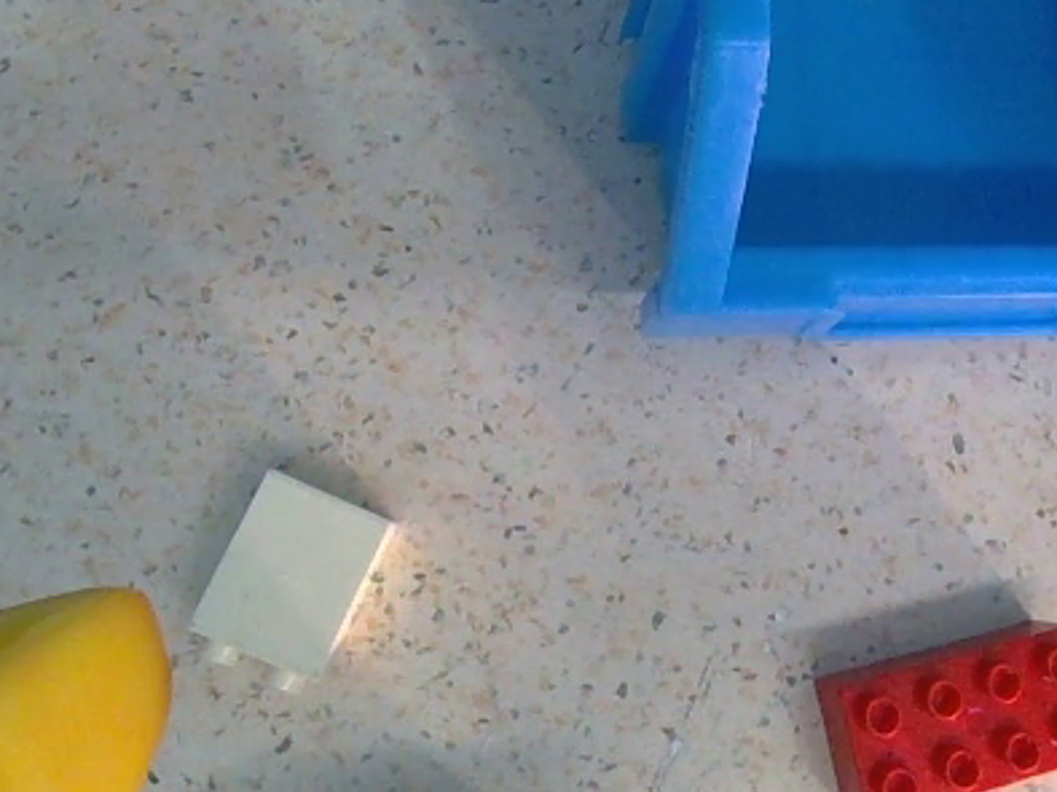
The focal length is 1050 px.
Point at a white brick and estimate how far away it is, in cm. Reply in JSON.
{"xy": [293, 573], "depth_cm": 23.6}
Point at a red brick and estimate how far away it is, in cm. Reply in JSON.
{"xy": [964, 720], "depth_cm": 24.9}
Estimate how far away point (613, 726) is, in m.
0.25
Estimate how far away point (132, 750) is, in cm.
8.9
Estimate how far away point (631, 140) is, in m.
0.29
